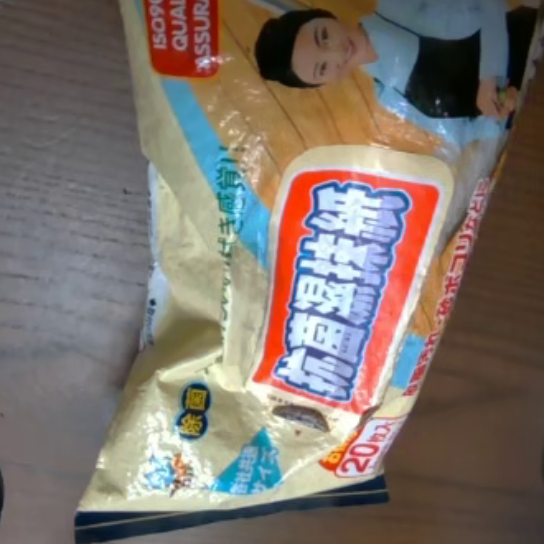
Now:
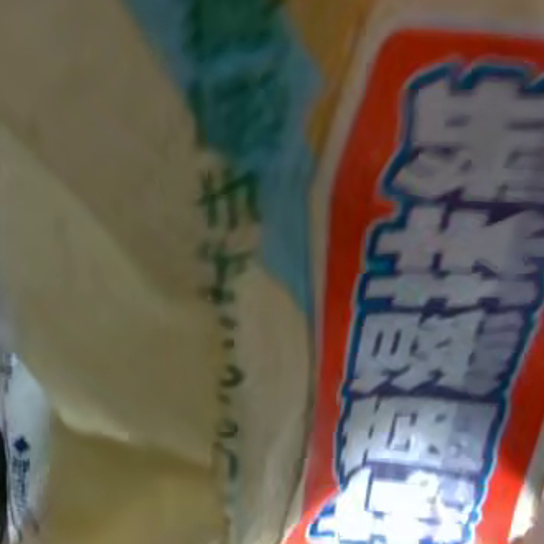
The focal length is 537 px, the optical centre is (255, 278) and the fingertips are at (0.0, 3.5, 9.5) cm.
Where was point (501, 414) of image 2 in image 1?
[367, 336]
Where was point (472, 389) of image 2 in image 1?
[353, 320]
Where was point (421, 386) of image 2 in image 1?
[329, 313]
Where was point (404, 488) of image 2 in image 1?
[321, 363]
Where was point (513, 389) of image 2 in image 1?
[373, 325]
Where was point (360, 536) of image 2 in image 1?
[297, 381]
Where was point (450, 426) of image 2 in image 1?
[342, 336]
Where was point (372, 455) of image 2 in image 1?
[306, 342]
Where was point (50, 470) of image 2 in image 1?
[164, 316]
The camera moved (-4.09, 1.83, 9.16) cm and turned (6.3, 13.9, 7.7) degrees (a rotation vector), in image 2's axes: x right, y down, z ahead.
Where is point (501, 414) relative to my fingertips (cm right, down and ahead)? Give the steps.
In image 1: (367, 336)
Lens distortion: small
With the camera's turn undone = (367, 336) rotated by (-6.3, -13.9, -7.7) degrees = (247, 388)
Parallax in x = 247 - 501 = -254 px
Pixels from centre = 247 - 255 = -8 px
Depth = (focal length · move right - pixels from centre · move ahead) / parallax = (537 · (-4.09) - (-8) · 9.16) / (-254) = (-2196.33 - (-73.28)) / (-254) = -2123.05 / (-254) = 8.4 cm
Right of the camera = (x - centre x) · depth / focal length = (501 - 255) · 8.4 / 537 = 3.8 cm
Down from the camera = (y - centre y) · depth / focal length = (414 - 278) · 8.4 / 537 = 2.1 cm
Offset = (right, down, depth) - fingertips = (3.8, 2.1, 8.4) - (0.0, 3.5, 9.5) = (3.8, -1.4, -1.1) cm
Between the fingers? maybe
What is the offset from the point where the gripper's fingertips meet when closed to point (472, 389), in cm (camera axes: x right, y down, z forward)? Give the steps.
In image 1: (353, 320)
Lens distortion: small
With the camera's turn undone = (353, 320) rotated by (-6.3, -13.9, -7.7) degrees = (231, 374)
Parallax in x = 231 - 472 = -241 px
Pixels from centre = 231 - 255 = -24 px
Depth = (focal length · move right - pixels from centre · move ahead) / parallax = (537 · (-4.09) - (-24) · 9.16) / (-241) = (-2196.33 - (-219.84)) / (-241) = -1976.49 / (-241) = 8.2 cm
Right of the camera = (x - centre x) · depth / focal length = (472 - 255) · 8.2 / 537 = 3.3 cm
Down from the camera = (y - centre y) · depth / focal length = (389 - 278) · 8.2 / 537 = 1.7 cm
Offset = (right, down, depth) - fingertips = (3.3, 1.7, 8.2) - (0.0, 3.5, 9.5) = (3.3, -1.8, -1.3) cm
Between the fingers? no
